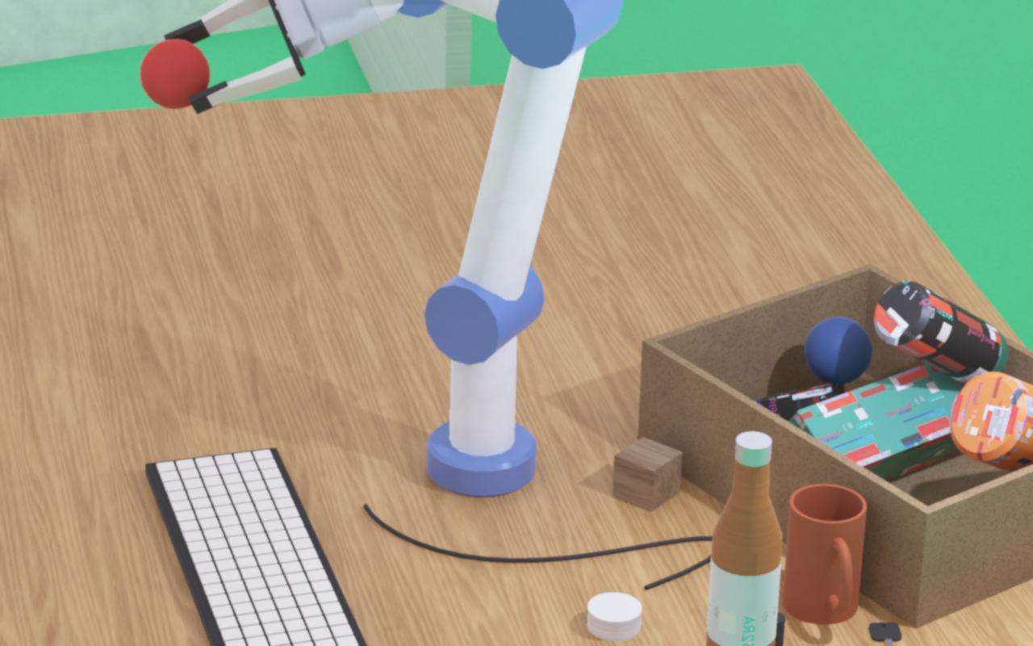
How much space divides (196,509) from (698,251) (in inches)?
31.30

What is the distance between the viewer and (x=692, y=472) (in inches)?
118.67

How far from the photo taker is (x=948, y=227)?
16.497ft

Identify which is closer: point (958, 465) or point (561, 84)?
point (561, 84)

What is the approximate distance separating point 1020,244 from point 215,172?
1772 millimetres

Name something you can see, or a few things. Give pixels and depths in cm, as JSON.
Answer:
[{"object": "ball", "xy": [838, 350], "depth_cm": 303.6}, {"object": "bottle", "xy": [746, 554], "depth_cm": 264.3}]

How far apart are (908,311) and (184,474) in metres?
0.706

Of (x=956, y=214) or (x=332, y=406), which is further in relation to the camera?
(x=956, y=214)

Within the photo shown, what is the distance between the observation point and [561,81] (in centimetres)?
278.3

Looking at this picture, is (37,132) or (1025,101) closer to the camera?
(37,132)

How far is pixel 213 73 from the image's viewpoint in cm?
552.4

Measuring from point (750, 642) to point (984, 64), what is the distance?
10.251 feet

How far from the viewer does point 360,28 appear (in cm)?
300.8

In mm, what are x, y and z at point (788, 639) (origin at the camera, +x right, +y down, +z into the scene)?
(242, 283, 2777)

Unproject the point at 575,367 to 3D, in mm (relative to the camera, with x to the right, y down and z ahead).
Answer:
(62, 46, 3227)

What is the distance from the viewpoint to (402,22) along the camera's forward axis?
16.805 feet

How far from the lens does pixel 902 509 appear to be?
2.769 metres

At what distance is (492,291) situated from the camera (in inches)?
114.25
